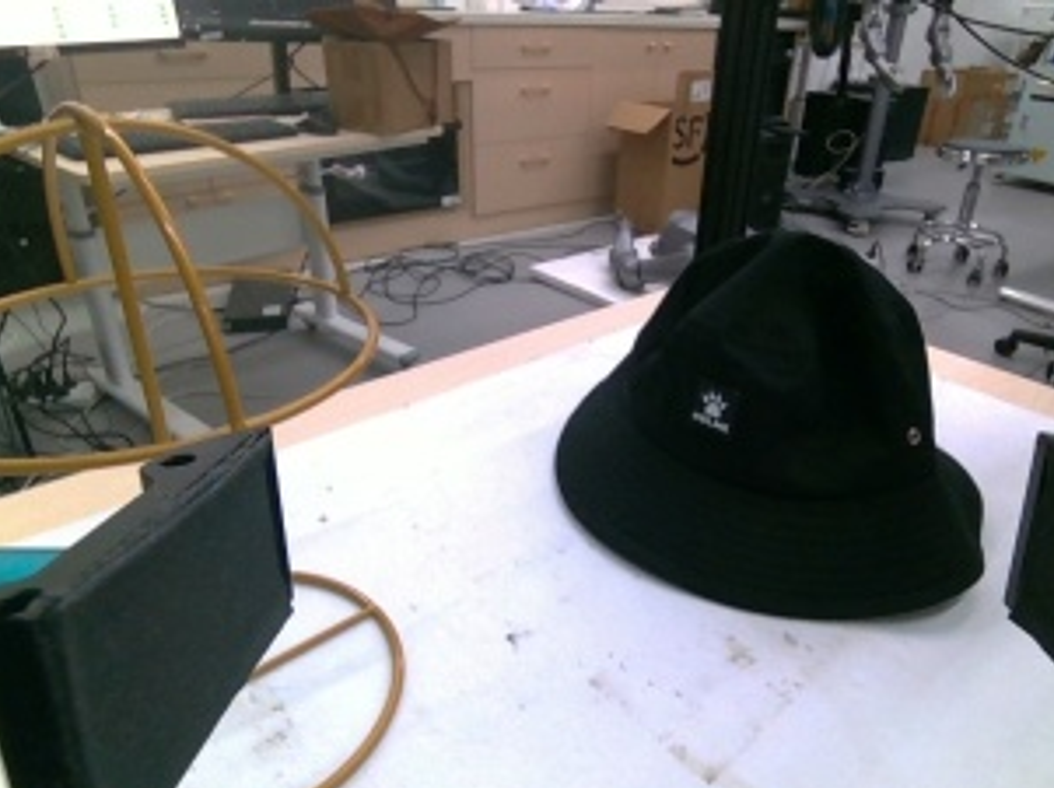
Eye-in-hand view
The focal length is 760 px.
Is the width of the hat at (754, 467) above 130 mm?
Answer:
Yes.
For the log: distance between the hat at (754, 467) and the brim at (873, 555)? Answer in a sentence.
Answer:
distance from the hat at (754, 467) to the brim at (873, 555) is roughly 80 mm
